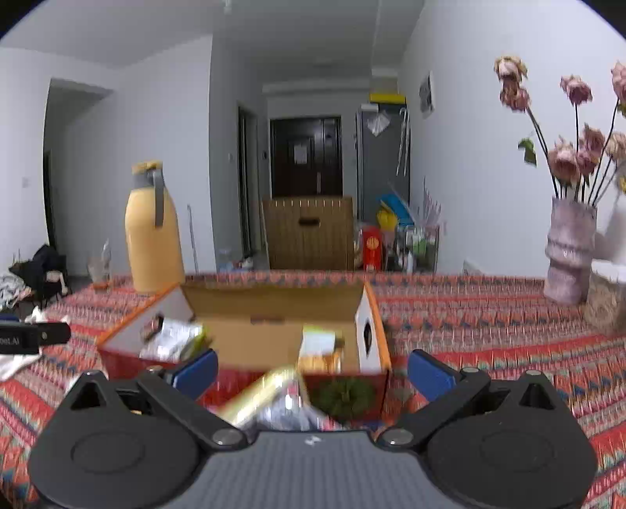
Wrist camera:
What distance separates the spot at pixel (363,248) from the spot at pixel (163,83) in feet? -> I'd say 9.0 feet.
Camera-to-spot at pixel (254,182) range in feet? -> 13.0 feet, roughly.
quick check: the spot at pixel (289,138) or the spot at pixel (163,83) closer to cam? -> The closer one is the spot at pixel (163,83).
